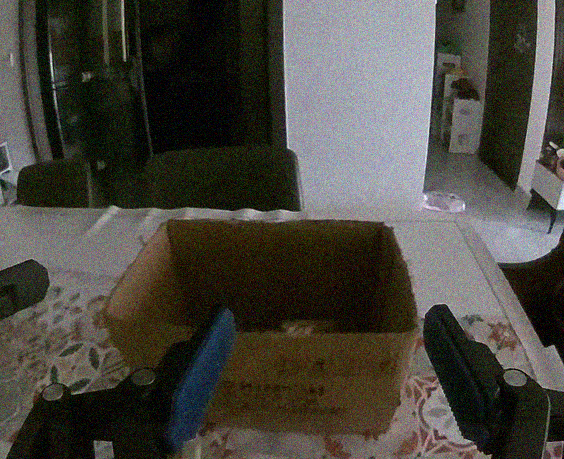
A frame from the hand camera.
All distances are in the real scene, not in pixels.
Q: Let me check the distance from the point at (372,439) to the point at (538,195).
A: 243.6 cm
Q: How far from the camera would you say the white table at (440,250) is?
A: 51.7 cm
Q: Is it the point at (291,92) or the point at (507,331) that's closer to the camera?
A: the point at (507,331)
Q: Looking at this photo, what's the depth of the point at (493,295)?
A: 41.0 cm
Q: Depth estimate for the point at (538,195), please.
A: 191.2 cm
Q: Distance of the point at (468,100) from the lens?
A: 285.2 cm
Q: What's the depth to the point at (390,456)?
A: 24.8 cm
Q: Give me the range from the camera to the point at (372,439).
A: 26.7 cm
